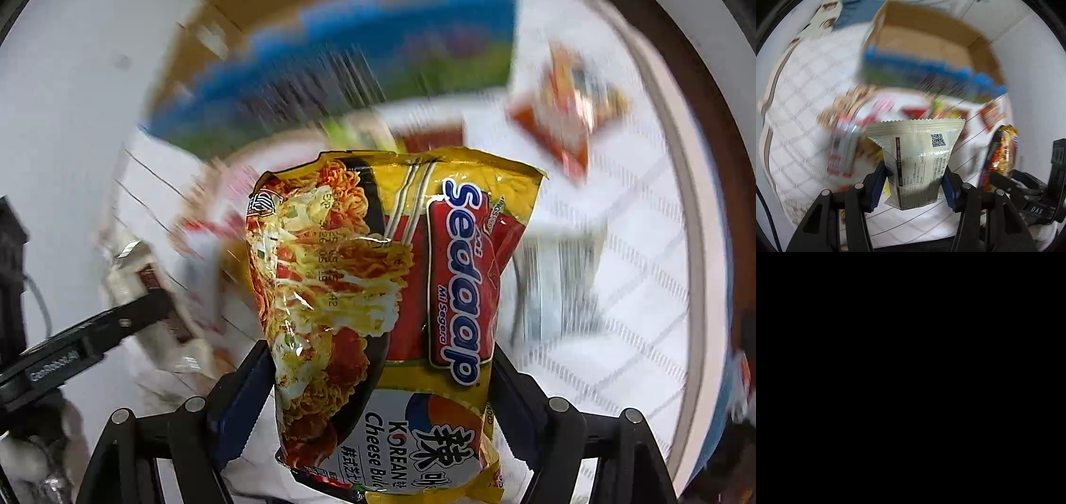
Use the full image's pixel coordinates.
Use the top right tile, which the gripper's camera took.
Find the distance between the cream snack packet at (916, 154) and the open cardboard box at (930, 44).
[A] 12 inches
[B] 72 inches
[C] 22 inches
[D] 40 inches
A
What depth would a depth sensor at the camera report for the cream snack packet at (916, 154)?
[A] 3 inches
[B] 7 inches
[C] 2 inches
A
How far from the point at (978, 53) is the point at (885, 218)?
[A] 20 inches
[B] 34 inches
A
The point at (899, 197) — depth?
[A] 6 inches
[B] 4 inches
B
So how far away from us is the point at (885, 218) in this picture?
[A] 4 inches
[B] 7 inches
B
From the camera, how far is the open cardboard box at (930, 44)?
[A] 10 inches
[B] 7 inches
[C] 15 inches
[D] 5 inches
A
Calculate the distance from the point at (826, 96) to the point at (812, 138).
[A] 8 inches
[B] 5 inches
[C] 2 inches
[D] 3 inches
D
